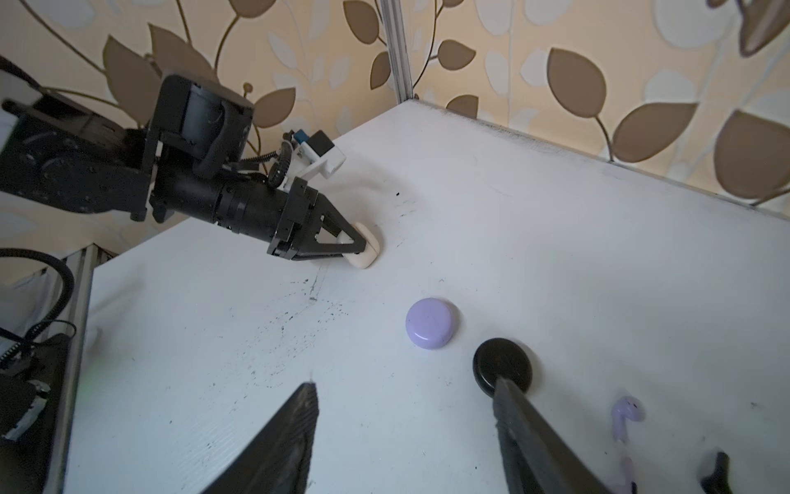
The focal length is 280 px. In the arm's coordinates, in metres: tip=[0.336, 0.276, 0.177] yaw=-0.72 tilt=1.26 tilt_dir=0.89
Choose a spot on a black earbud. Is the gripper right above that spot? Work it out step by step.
Black earbud: at (719, 470)
Going straight down, the gripper lands at: (434, 477)
Gap right in the image ≈ 0.187 m
Gap up in the image ≈ -0.004 m
Image right, in the arm's axes = (cos(yaw), sin(yaw)) = (cos(-0.72), sin(-0.72)) = (0.752, -0.659)
Image up, in the arm's axes = (-sin(yaw), cos(yaw)) = (0.659, 0.752)
Move = gap right × image right + gap up × image up = 0.187 × (0.752, -0.659) + (-0.004) × (0.659, 0.752) = (0.138, -0.126) m
New position = tip + move = (0.336, 0.276) + (0.138, -0.126) = (0.474, 0.150) m
Distance to move = √(0.138² + (-0.126)²) = 0.187 m
Lined up (within 0.02 m)? 0.187 ≥ 0.02, so no
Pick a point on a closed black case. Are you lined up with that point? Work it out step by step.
Closed black case: at (503, 363)
Going straight down, the gripper lands at: (434, 477)
Gap right in the image ≈ 0.067 m
Gap up in the image ≈ 0.069 m
Image right, in the arm's axes = (cos(yaw), sin(yaw)) = (cos(-0.72), sin(-0.72)) = (0.752, -0.659)
Image up, in the arm's axes = (-sin(yaw), cos(yaw)) = (0.659, 0.752)
Move = gap right × image right + gap up × image up = 0.067 × (0.752, -0.659) + 0.069 × (0.659, 0.752) = (0.096, 0.008) m
New position = tip + move = (0.336, 0.276) + (0.096, 0.008) = (0.432, 0.284) m
Distance to move = √(0.096² + 0.008²) = 0.096 m
Lined up (within 0.02 m)? 0.096 ≥ 0.02, so no
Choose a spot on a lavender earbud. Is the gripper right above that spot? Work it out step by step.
Lavender earbud: at (624, 416)
Going straight down, the gripper lands at: (434, 477)
Gap right in the image ≈ 0.150 m
Gap up in the image ≈ 0.029 m
Image right, in the arm's axes = (cos(yaw), sin(yaw)) = (cos(-0.72), sin(-0.72)) = (0.752, -0.659)
Image up, in the arm's axes = (-sin(yaw), cos(yaw)) = (0.659, 0.752)
Move = gap right × image right + gap up × image up = 0.150 × (0.752, -0.659) + 0.029 × (0.659, 0.752) = (0.132, -0.077) m
New position = tip + move = (0.336, 0.276) + (0.132, -0.077) = (0.468, 0.199) m
Distance to move = √(0.132² + (-0.077)²) = 0.153 m
Lined up (within 0.02 m)? 0.153 ≥ 0.02, so no
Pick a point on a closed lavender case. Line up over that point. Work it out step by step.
Closed lavender case: at (431, 322)
Going straight down, the gripper lands at: (434, 477)
Gap right in the image ≈ 0.009 m
Gap up in the image ≈ 0.111 m
Image right, in the arm's axes = (cos(yaw), sin(yaw)) = (cos(-0.72), sin(-0.72)) = (0.752, -0.659)
Image up, in the arm's axes = (-sin(yaw), cos(yaw)) = (0.659, 0.752)
Move = gap right × image right + gap up × image up = 0.009 × (0.752, -0.659) + 0.111 × (0.659, 0.752) = (0.080, 0.078) m
New position = tip + move = (0.336, 0.276) + (0.080, 0.078) = (0.416, 0.354) m
Distance to move = √(0.080² + 0.078²) = 0.112 m
Lined up to begin with (within 0.02 m)? 0.112 ≥ 0.02, so no
